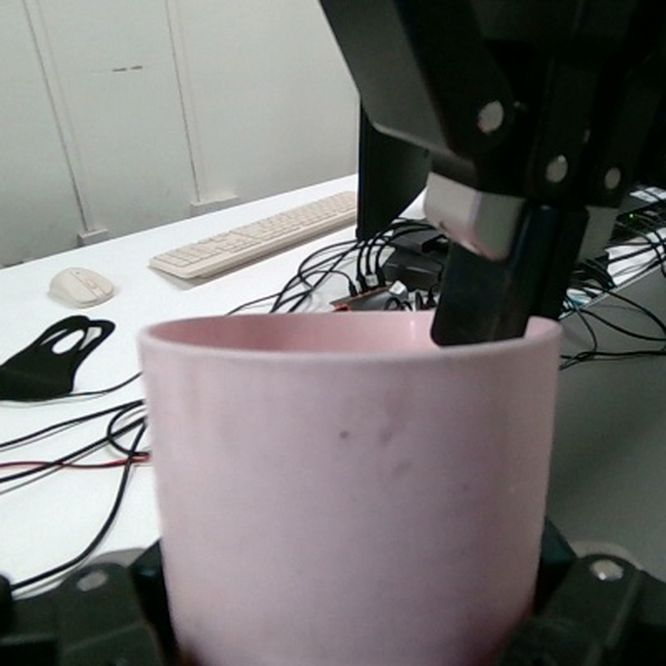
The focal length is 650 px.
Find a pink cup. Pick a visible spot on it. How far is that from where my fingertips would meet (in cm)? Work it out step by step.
Where the fingertips would meet: pixel (373, 529), depth ≈ 16.4 cm
Pink cup: pixel (351, 469), depth ≈ 7.9 cm
Forward = object depth - fingertip depth = 7.9 - 16.4 = -8.5 cm
Right of the fingertips ≈ 0.3 cm
Down from the fingertips ≈ -4.0 cm
Straight-line distance = sqrt(forward^2 + right^2 + down^2) = sqrt((-8.5)^2 + 0.3^2 + (-4.0)^2) = 9.4 cm
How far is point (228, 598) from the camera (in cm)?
8.7
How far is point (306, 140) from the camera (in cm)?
255.3
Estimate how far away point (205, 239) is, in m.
1.09
